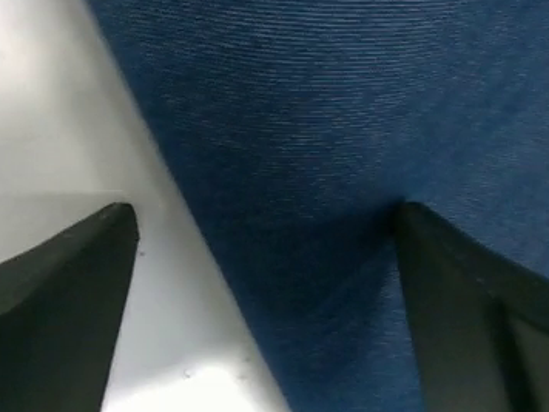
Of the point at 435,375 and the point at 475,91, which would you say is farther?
the point at 475,91

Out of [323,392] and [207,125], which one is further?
[323,392]

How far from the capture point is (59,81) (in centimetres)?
12.9

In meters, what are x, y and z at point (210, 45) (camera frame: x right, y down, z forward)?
(-0.014, -0.035, 0.127)

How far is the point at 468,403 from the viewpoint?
9.2 centimetres

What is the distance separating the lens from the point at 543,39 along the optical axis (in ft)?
0.51

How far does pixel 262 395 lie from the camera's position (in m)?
0.19

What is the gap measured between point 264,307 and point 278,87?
0.07 m

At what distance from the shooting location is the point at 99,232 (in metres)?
0.12

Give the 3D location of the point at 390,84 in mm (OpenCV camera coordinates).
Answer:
(29, -30, 145)

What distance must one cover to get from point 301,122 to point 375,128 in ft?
0.07

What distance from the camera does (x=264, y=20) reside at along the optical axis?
127mm

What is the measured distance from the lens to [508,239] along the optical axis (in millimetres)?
185

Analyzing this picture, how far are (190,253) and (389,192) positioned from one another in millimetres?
55

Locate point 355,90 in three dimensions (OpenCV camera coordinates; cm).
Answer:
(2.0, -2.8, 14.2)

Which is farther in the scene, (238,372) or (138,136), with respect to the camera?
(238,372)

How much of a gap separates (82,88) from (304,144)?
0.05 metres

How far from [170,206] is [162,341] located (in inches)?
1.63

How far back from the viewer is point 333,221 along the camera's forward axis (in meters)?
0.16

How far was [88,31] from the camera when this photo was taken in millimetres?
126

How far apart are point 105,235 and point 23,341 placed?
39 mm
